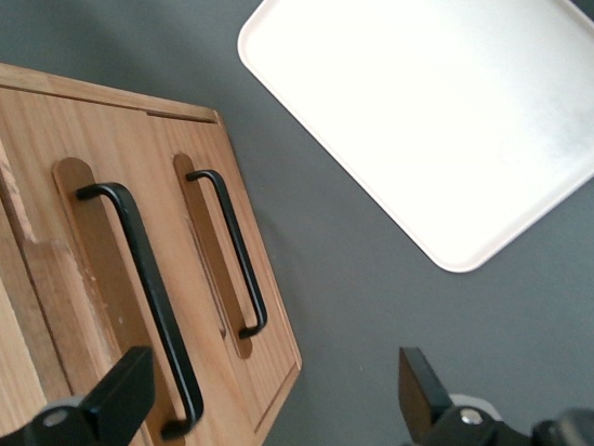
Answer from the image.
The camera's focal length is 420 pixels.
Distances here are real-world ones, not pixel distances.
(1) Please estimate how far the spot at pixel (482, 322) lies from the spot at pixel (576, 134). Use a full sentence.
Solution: A string stretched from the spot at pixel (482, 322) to the spot at pixel (576, 134) would measure 223 millimeters.
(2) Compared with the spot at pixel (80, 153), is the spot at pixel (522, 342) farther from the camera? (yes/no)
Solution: yes
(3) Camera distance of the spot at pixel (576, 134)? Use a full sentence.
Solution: From the viewpoint of this photo, the spot at pixel (576, 134) is 417 millimeters away.
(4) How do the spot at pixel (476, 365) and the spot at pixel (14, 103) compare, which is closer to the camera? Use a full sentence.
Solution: Weighing the spot at pixel (476, 365) against the spot at pixel (14, 103) for camera distance, the nearer is the spot at pixel (14, 103).
